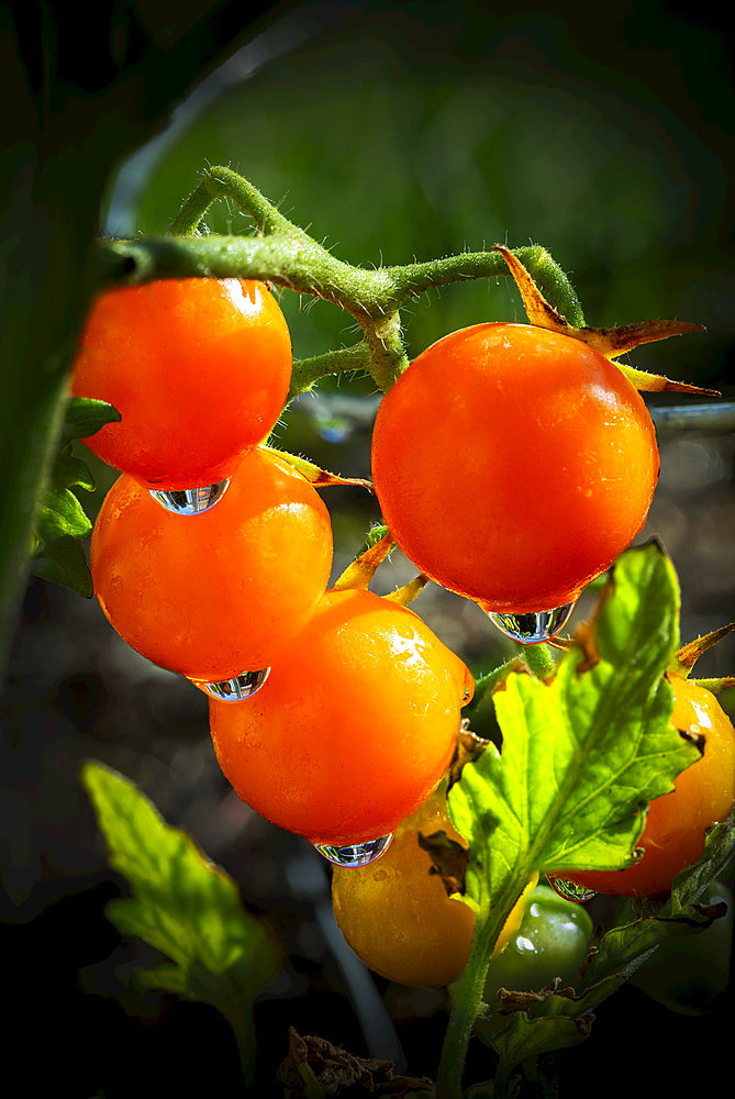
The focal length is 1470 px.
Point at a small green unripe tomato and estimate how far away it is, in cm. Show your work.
Pixel: (538, 951)
Opposite edges: (477, 1030), (577, 903)
Span in pixels = √((577 - 477)² + (1030 - 903)²) = 162 px
Real span ≈ 1.6 cm
Depth = focal length · real span / span in pixels = 1470 · 1.6 / 162 = 14.5 cm
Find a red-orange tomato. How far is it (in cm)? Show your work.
Pixel: (513, 465)
Opposite edges: (423, 353), (601, 570)
Span in pixels = √((601 - 423)² + (570 - 353)²) = 281 px
Real span ≈ 2.1 cm
Depth = focal length · real span / span in pixels = 1470 · 2.1 / 281 = 11.0 cm
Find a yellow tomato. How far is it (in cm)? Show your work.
Pixel: (409, 908)
Opposite edges: (396, 833), (429, 987)
Span in pixels = √((429 - 396)² + (987 - 833)²) = 157 px
Real span ≈ 1.5 cm
Depth = focal length · real span / span in pixels = 1470 · 1.5 / 157 = 14.0 cm
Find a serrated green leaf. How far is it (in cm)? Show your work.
Pixel: (571, 759)
Opposite edges: (448, 1045), (668, 562)
Span in pixels = √((668 - 448)² + (1045 - 562)²) = 531 px
Real span ≈ 4.2 cm
Depth = focal length · real span / span in pixels = 1470 · 4.2 / 531 = 11.6 cm
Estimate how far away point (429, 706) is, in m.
0.124
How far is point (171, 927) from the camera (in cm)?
15.6
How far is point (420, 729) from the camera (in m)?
0.123
